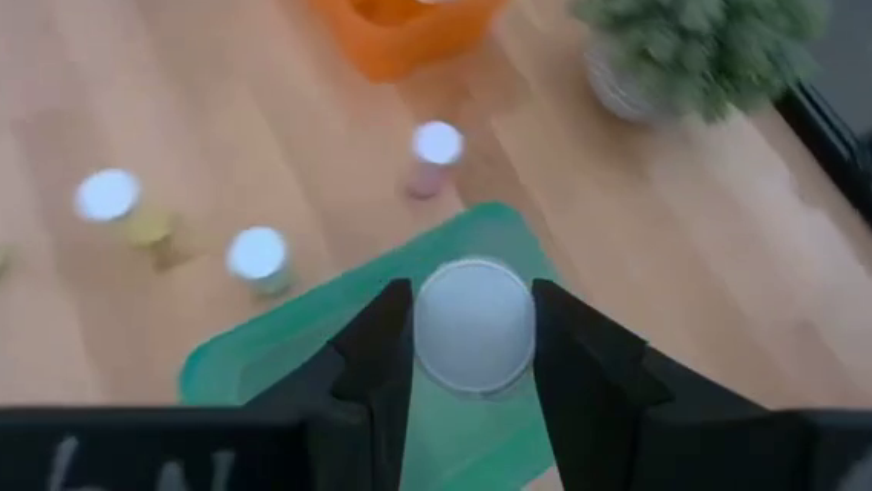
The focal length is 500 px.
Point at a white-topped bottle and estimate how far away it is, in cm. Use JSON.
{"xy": [474, 327], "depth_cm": 9.7}
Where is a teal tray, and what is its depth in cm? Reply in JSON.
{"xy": [247, 361], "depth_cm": 28.4}
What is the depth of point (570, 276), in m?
0.334
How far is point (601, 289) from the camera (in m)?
0.334
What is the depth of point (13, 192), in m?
0.294
